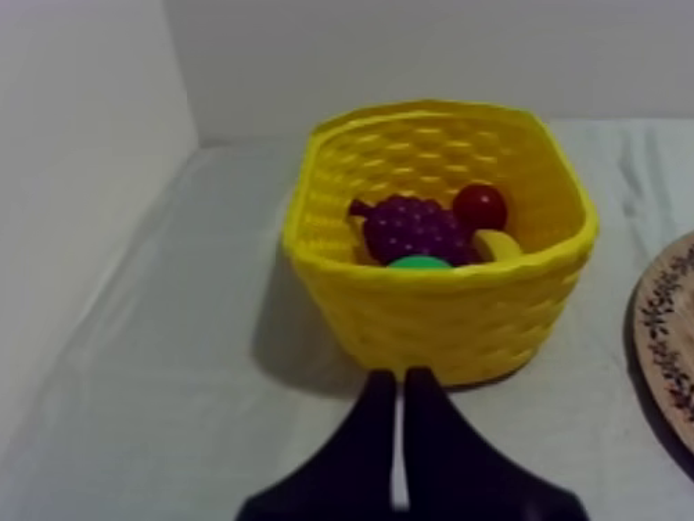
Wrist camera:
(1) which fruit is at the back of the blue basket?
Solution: The basket is yellow, not blue, and the fruit at the back of it is round and red.
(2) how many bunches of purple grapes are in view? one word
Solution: One
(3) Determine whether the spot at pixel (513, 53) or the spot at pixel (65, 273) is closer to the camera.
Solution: The spot at pixel (65, 273)
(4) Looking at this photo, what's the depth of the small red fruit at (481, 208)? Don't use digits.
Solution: Forty-five centimetres
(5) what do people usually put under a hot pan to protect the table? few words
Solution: a trivet or heat mat
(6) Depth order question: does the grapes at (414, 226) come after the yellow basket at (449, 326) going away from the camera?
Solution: Yep
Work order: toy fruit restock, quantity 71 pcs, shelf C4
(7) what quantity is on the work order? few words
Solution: 71 pcs
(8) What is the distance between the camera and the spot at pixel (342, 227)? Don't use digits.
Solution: Forty-seven centimetres
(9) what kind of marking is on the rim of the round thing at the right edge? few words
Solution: dark leafy, floral-like pattern
